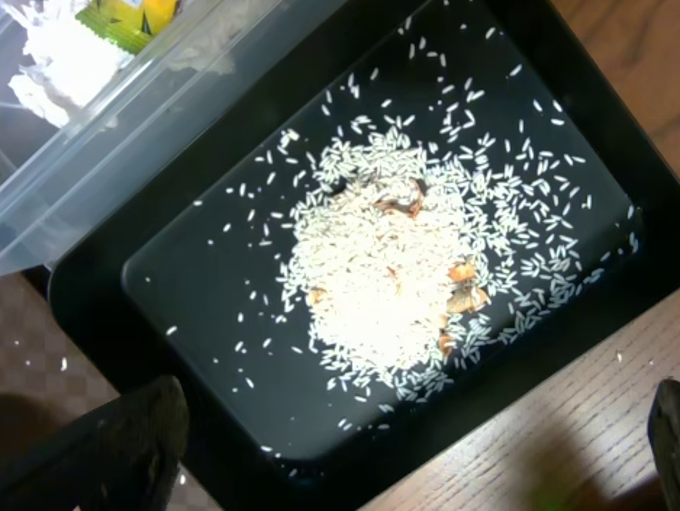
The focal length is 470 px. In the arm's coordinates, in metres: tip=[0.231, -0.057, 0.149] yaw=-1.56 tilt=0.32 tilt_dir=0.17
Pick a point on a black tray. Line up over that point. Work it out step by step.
Black tray: at (144, 279)
Going straight down, the gripper lands at: (428, 280)
Error right in the image ≈ -0.157 m
Error up in the image ≈ -0.003 m
Image right, in the arm's axes = (cos(yaw), sin(yaw)) = (cos(-1.56), sin(-1.56)) = (0.011, -1.000)
Image up, in the arm's axes = (-sin(yaw), cos(yaw)) = (1.000, 0.011)
Move = error right × image right + error up × image up = -0.157 × (0.011, -1.000) + (-0.003) × (1.000, 0.011) = (-0.005, 0.157) m
Target = tip + move = (0.231, -0.057) + (-0.005, 0.157) = (0.226, 0.100) m
Length of the move = √((-0.005)² + 0.157²) = 0.157 m
Already lined up (within 0.02 m)? 0.157 ≥ 0.02, so no
